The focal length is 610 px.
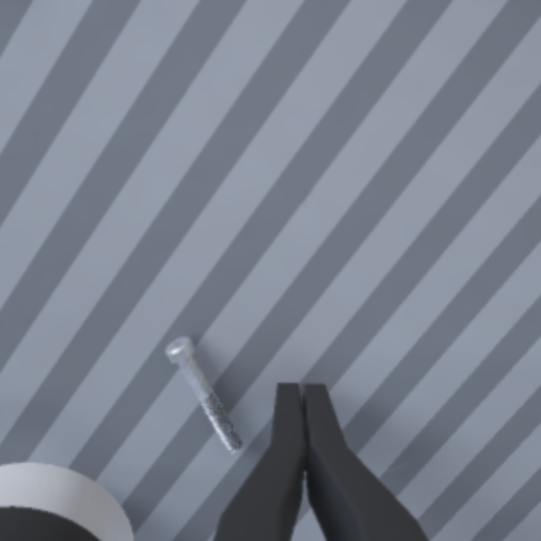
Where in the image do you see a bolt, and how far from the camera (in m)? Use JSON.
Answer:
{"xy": [203, 392], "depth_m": 0.144}

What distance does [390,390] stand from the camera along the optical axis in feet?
0.50

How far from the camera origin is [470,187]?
0.449 feet

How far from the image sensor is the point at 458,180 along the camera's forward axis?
0.446 feet

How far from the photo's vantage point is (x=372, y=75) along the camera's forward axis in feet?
0.42

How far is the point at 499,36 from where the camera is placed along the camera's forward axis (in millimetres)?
126

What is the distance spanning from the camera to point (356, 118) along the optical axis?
130 millimetres
